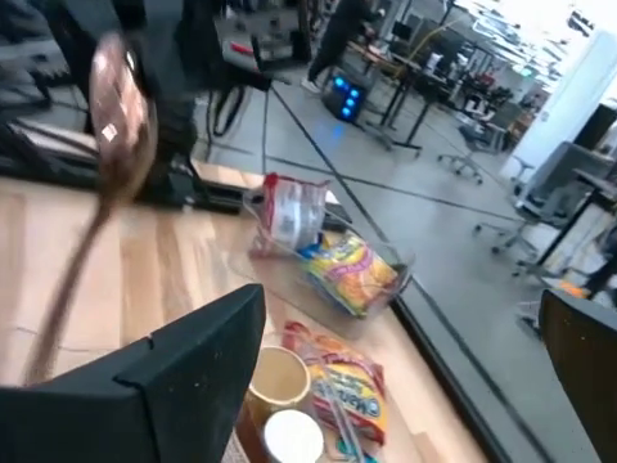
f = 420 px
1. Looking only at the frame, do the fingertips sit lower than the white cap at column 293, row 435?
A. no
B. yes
A
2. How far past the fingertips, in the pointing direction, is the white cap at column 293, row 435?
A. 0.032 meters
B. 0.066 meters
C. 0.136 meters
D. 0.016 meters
C
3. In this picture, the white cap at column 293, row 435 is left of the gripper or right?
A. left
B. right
A
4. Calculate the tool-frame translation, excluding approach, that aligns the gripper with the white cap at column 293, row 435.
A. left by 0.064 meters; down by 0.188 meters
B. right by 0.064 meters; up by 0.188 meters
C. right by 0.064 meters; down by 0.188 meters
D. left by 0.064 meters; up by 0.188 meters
A
